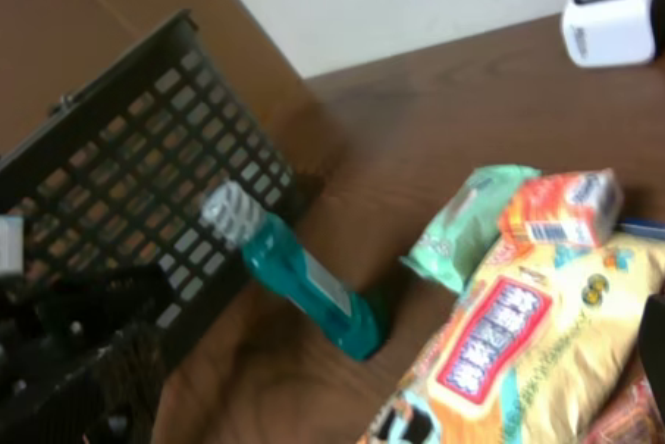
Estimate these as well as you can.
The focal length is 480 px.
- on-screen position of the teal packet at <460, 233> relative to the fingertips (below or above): above
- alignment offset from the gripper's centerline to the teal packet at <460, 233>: 5 cm to the right, then 12 cm down
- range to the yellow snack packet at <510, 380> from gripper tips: 19 cm
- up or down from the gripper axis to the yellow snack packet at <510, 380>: down
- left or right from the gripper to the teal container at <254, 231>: left
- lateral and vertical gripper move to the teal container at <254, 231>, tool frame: 9 cm to the left, then 10 cm down
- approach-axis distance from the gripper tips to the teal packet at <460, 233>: 24 cm
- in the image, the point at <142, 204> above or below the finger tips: above
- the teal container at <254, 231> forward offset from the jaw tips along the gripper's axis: 21 cm
